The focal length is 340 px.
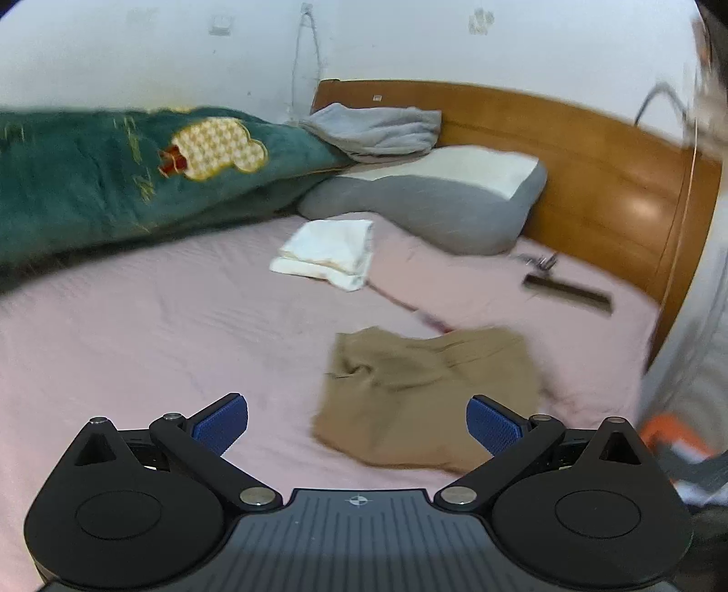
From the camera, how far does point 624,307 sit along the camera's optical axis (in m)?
0.450

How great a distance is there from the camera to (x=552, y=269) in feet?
1.861

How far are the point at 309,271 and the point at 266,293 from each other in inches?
3.90

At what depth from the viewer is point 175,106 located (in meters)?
0.928

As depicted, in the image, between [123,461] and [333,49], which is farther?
[333,49]

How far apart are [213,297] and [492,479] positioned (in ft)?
1.665

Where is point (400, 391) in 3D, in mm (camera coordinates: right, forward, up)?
(39, 325, -78)

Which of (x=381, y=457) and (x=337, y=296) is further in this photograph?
(x=337, y=296)

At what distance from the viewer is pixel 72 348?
1.083 ft

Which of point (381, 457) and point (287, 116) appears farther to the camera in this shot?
point (287, 116)

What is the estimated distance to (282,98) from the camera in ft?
3.897

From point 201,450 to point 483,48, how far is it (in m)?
1.085

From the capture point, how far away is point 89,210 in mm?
467

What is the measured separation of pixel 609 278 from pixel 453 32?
84.6cm

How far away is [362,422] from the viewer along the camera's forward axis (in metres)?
0.285

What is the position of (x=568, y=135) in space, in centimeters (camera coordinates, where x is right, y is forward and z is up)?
(48.3, 60.2, 40.8)

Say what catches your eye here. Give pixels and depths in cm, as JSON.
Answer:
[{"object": "grey pillow", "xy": [437, 200], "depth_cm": 62.0}, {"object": "folded white cloth", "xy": [327, 253], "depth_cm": 60.5}]

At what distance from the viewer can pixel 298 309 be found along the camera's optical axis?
0.506 metres
